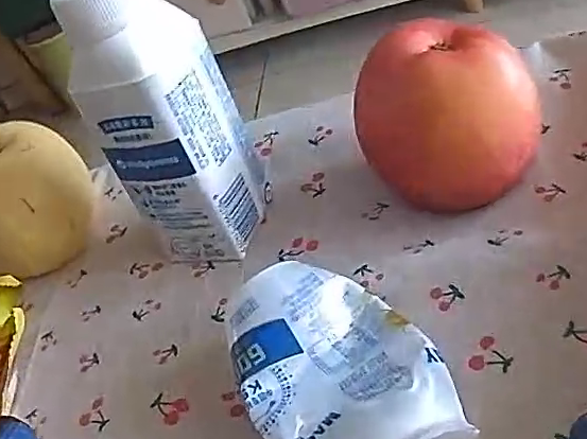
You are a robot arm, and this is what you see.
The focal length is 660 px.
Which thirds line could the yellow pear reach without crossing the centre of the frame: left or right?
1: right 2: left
2
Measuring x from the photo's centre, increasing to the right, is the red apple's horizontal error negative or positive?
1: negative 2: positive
2
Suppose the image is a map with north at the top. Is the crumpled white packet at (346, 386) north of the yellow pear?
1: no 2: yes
1
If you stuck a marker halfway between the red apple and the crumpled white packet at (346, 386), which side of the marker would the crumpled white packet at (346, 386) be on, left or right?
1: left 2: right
1
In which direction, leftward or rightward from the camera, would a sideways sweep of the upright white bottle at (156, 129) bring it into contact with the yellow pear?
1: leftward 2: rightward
1
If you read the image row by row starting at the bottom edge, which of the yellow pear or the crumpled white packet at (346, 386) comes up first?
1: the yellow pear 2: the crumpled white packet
2
